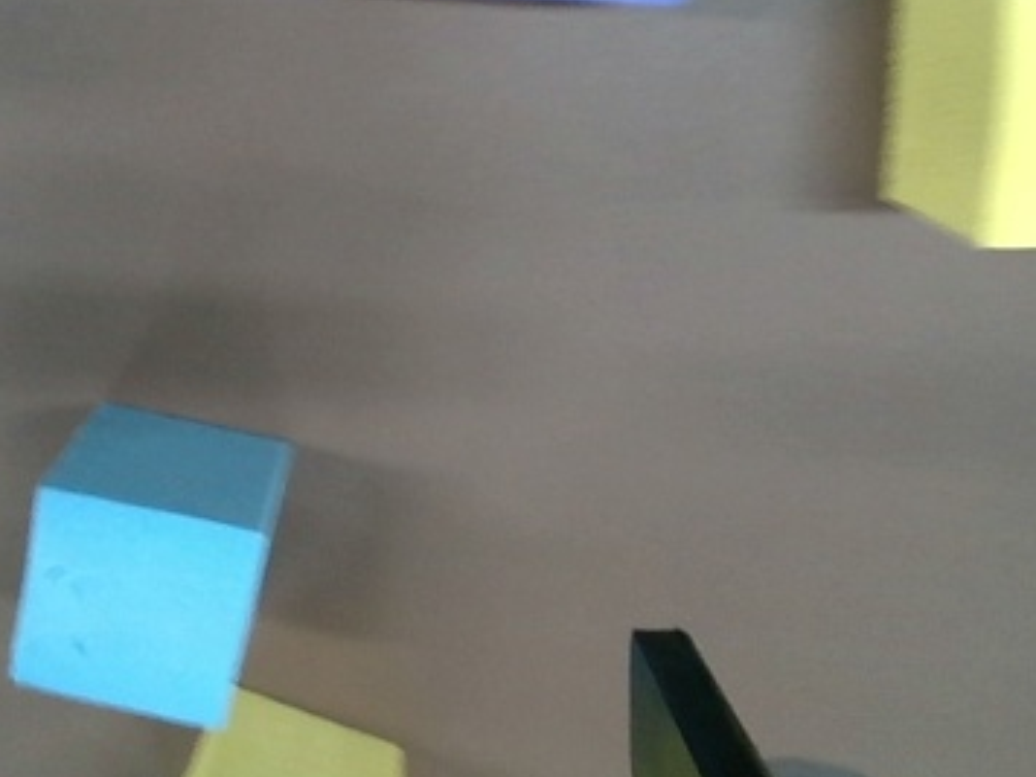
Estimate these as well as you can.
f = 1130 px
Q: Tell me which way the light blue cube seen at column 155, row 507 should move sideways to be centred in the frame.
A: right
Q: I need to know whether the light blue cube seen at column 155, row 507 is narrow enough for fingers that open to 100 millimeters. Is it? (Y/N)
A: Y
